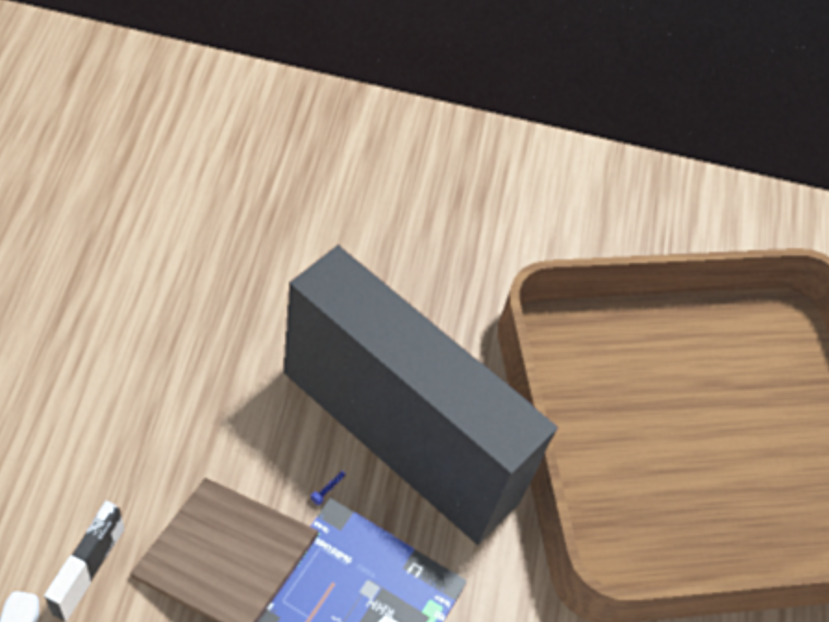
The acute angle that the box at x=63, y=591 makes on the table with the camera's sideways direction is 67°.
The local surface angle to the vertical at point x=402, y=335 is 90°.
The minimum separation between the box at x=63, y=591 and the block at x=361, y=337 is 136 mm.
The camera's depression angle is 54°.
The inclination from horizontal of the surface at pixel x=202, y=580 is 15°.
